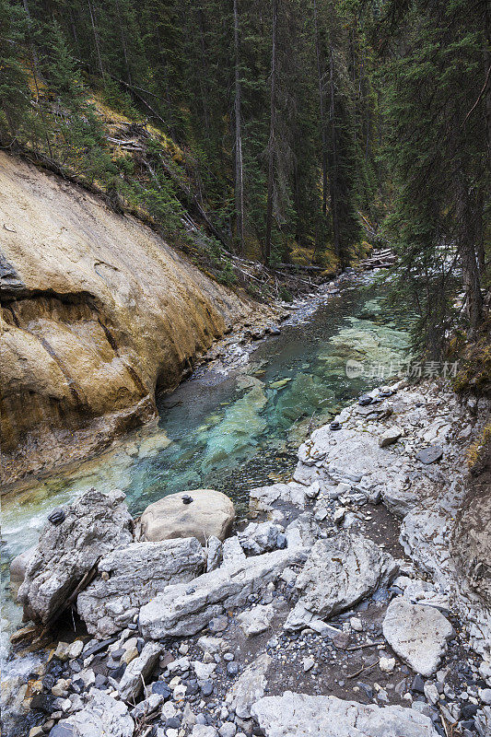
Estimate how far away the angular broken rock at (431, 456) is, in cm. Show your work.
Edge pixels: (416, 459), (443, 451)
Actual span ≈ 38.5 cm
Span in the image = √((443 − 416)² + (459 − 451)²) = 28 px
Focal length ≈ 350 px
Depth = focal length × actual span / span in the image = 350 × 38.5 / 28 = 481.2 cm
